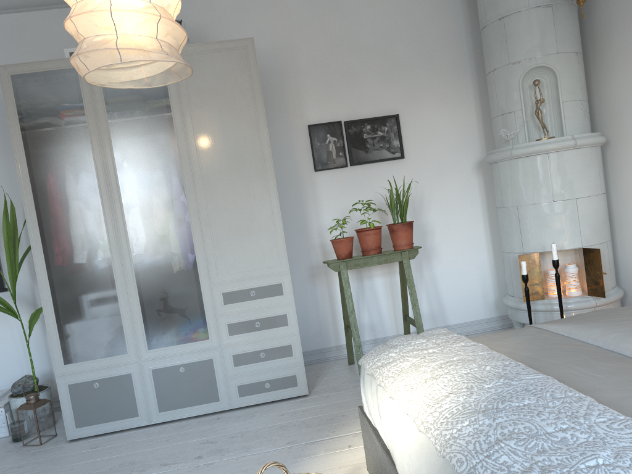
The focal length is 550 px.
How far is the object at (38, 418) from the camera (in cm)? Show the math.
Edge pixels: (29, 390), (39, 445)
Physical size: about 33.4 cm
Size in pixels = sqrt((39 - 29)^2 + (445 - 390)^2) = 56 px
Depth = focal length * physical size / size in pixels = 550 * 33.4 / 56 = 328.0 cm
